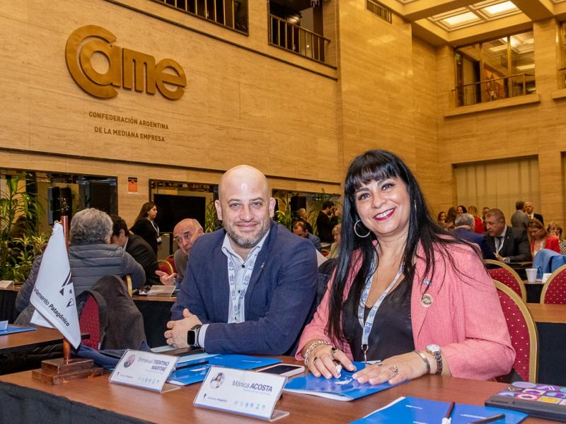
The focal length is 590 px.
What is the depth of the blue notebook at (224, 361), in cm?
178.9
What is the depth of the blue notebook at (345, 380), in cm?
149.9
